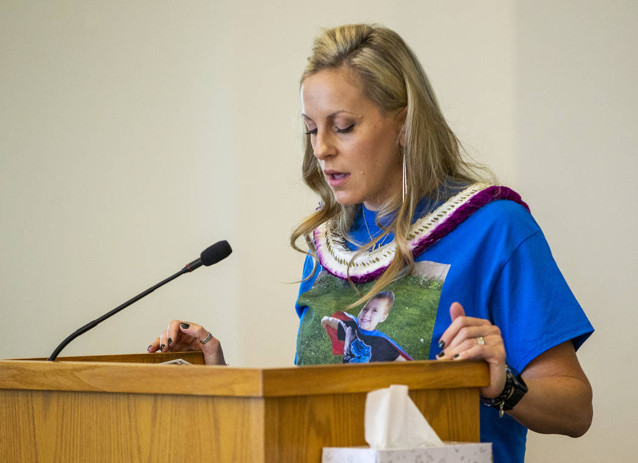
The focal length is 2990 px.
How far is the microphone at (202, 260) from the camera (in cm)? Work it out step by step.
Edge pixels: (54, 349), (230, 245)
True size parallel to the image plane ~ 32.9 cm
Size in pixels = sqrt((230 - 54)**2 + (349 - 245)**2) = 204 px
Distance from the camera = focal length * true size / size in pixels = 2990 * 32.9 / 204 = 482.2 cm
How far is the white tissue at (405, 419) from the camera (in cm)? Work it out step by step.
Edge pixels: (365, 440), (441, 440)
True size parallel to the image plane ~ 10.3 cm
Size in pixels = 441 - 365 = 76 px
Distance from the camera = focal length * true size / size in pixels = 2990 * 10.3 / 76 = 405.2 cm
